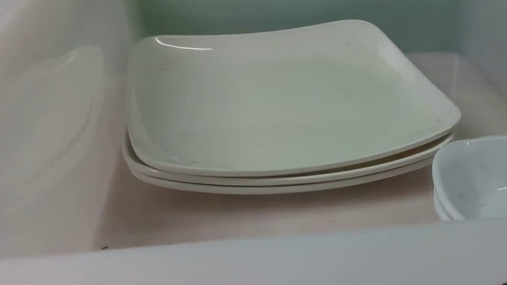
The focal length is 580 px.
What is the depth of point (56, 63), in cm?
35.1
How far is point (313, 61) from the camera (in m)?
0.535
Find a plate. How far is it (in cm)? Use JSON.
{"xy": [305, 100], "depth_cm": 47.8}
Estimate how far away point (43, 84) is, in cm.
32.7
